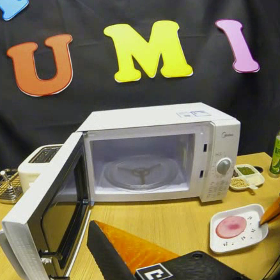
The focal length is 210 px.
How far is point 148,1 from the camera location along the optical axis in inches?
29.50

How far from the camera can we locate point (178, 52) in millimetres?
829

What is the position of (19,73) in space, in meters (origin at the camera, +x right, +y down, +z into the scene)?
(-0.495, -0.342, 0.730)

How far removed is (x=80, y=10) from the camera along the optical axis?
2.356 ft

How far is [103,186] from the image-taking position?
1.945 ft

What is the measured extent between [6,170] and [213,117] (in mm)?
662

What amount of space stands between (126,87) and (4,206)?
2.311 feet

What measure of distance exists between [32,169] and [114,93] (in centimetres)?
52.2

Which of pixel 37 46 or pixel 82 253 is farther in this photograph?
pixel 37 46

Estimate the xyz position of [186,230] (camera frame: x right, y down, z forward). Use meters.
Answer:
(0.140, 0.239, 0.460)

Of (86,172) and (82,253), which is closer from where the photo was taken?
(82,253)

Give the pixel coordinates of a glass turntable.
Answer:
(141, 172)

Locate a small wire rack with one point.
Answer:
[7,185]

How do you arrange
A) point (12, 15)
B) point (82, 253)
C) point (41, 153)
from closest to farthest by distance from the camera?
point (82, 253) → point (41, 153) → point (12, 15)

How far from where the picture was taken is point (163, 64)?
0.839m

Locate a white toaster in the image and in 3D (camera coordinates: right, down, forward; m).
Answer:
(39, 160), at (-0.275, 0.068, 0.516)

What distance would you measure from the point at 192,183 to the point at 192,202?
6.7cm

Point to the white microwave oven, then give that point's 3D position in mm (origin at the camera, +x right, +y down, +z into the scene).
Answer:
(158, 151), at (67, 46, 731)

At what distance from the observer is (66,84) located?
796 millimetres

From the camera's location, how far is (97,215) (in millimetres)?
516

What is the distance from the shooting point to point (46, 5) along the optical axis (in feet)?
2.235
